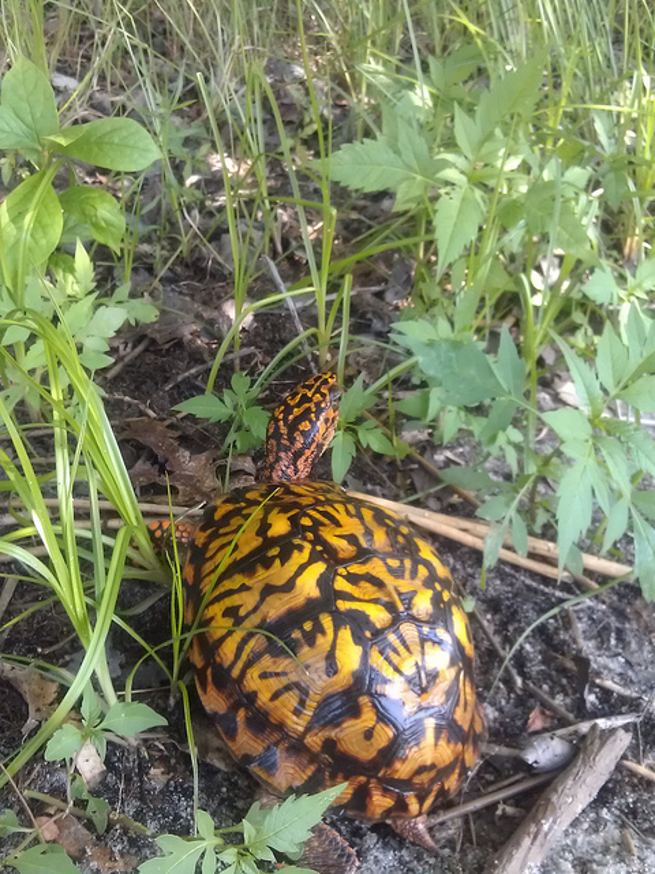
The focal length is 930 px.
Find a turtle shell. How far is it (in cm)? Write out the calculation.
Pixel: (332, 647)
Edges: (231, 492), (433, 803)
Span in pixels = sqrt((433 - 231)^2 + (803 - 492)^2) = 371 px
True span ≈ 13.3 cm
Distance = focal length * true span / span in pixels = 930 * 13.3 / 371 = 33.3 cm
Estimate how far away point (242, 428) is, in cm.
42.4
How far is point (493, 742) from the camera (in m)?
0.370
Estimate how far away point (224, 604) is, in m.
0.344
